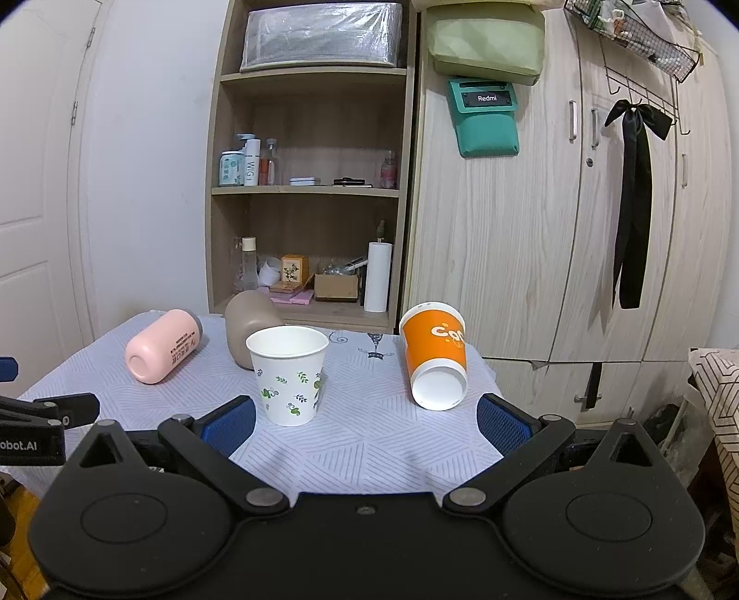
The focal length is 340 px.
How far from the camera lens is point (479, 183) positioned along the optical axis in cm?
67.1

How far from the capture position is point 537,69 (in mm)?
470

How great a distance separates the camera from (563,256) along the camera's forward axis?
711 mm

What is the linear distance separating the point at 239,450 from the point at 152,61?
1536mm

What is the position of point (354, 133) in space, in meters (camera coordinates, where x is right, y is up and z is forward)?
(-0.032, 0.581, 0.957)

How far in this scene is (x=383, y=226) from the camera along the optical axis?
3.364 feet

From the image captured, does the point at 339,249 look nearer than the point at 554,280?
No

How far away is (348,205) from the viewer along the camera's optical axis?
103.0 centimetres

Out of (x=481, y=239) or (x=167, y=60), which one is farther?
(x=167, y=60)

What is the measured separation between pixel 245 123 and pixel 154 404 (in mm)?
899

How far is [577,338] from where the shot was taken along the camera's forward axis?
0.780m

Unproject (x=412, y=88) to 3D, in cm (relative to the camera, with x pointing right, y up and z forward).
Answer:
(11.2, 53.6, 66.0)

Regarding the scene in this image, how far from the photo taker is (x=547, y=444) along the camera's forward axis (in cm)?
7.3

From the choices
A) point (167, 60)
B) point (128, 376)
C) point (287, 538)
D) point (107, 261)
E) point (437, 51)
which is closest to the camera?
point (287, 538)

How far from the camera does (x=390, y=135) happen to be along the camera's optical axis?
951 millimetres

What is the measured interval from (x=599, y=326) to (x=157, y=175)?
1580mm

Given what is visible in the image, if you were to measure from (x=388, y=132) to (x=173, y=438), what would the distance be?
42.26 inches

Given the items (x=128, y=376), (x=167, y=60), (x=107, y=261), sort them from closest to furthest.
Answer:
1. (x=128, y=376)
2. (x=167, y=60)
3. (x=107, y=261)

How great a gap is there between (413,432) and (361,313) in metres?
0.594

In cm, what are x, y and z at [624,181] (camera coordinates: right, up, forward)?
(58.6, 31.3, 56.3)

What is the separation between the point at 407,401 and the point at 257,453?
0.176 m

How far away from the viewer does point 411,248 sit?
2.408 feet

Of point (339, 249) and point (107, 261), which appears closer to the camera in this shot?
point (339, 249)
